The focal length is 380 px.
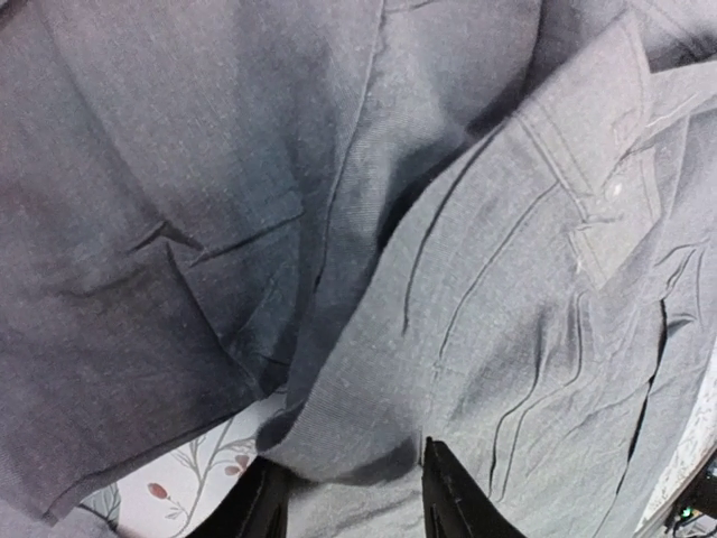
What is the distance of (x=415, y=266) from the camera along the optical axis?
104mm

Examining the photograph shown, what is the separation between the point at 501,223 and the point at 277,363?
84 mm

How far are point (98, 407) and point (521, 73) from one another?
7.26 inches

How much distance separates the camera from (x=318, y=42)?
106mm

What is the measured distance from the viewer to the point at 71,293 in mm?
89

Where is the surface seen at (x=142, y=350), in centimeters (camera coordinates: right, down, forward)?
(-6.4, 2.6, 10.1)

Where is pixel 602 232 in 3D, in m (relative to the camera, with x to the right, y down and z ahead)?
(0.104, -0.013, 0.138)

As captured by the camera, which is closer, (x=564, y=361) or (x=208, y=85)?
(x=208, y=85)

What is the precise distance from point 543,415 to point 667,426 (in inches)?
7.49

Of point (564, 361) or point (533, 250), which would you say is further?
point (564, 361)

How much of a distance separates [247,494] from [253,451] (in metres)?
0.06

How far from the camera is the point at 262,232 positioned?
0.366 feet

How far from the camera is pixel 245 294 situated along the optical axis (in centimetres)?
11.1

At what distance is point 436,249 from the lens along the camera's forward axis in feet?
0.35

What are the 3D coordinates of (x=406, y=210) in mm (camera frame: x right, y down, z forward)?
(16, -16, 116)

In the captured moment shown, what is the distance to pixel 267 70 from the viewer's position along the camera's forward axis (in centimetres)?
10.5

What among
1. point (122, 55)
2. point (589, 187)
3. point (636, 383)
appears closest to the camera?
point (122, 55)

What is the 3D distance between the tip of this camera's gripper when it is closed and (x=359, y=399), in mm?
18

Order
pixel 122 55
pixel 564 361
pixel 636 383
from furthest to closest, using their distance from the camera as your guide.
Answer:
pixel 636 383 → pixel 564 361 → pixel 122 55

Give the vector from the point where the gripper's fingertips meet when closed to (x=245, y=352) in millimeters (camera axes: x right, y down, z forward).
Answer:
(-34, -24, 20)

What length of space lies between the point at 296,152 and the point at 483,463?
150mm

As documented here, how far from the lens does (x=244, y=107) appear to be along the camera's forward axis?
10.5 centimetres

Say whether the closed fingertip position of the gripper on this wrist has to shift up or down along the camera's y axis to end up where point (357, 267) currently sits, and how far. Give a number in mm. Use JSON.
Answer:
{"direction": "up", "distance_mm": 51}

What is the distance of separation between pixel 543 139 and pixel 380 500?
14.0 centimetres

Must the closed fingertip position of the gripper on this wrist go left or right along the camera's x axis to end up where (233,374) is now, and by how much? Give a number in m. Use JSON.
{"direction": "left", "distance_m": 0.039}

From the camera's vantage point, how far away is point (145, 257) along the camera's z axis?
0.328 feet

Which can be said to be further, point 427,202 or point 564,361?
point 564,361
